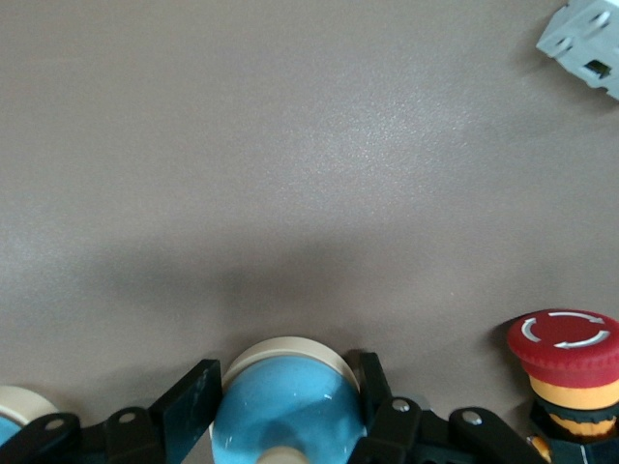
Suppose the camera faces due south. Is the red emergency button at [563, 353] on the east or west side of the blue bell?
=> West.
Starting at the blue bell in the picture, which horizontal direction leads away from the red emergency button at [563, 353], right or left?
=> Left.
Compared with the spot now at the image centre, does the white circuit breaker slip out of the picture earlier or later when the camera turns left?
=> Earlier.
